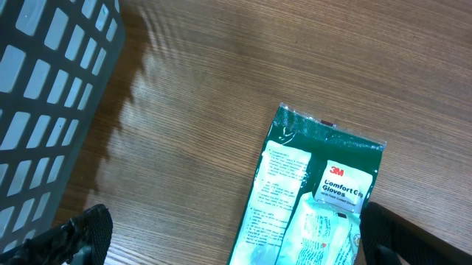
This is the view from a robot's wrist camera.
In a straight line, how far is the packet at [317, 170] from the fingertips, in meters? Format: JSON
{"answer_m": 0.198}

